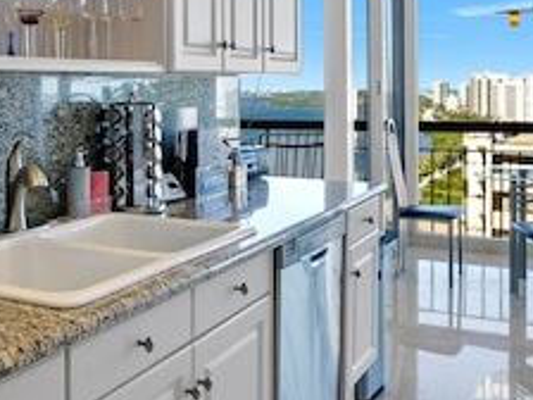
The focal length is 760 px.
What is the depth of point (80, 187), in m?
2.320
